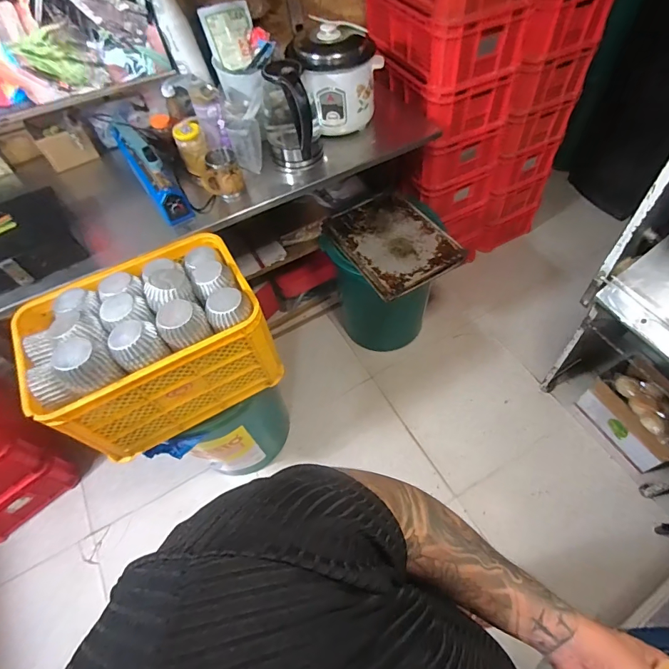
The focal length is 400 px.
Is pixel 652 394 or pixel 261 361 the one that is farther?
pixel 652 394

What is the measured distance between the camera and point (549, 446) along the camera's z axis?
1.416 metres

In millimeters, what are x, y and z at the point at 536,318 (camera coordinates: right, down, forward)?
(875, -66, 1668)

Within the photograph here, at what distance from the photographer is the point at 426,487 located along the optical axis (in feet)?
4.610

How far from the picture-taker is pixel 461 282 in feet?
6.208

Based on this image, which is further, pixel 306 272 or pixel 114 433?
pixel 306 272

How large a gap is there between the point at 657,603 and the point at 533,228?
1.766 m

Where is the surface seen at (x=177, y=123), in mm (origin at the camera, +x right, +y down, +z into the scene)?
(-409, -556, 1136)

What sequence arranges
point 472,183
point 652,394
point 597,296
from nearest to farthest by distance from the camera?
1. point 597,296
2. point 652,394
3. point 472,183

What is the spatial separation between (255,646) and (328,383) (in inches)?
61.96

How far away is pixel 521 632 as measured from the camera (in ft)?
1.282

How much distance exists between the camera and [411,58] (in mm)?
1264

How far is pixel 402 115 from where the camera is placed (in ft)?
4.677

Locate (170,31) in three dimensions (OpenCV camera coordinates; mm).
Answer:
(-404, -757, 1085)

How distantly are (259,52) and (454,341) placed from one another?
1.205 metres

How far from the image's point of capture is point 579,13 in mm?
1208

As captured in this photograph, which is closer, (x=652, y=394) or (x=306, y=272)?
(x=652, y=394)

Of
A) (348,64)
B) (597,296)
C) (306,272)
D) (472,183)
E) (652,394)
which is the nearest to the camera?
(597,296)

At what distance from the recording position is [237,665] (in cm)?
14.4

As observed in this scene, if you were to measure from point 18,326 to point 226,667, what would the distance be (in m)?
1.102

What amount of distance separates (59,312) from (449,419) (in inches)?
50.06

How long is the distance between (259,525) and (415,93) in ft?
4.820

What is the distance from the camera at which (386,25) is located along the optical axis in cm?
129.5
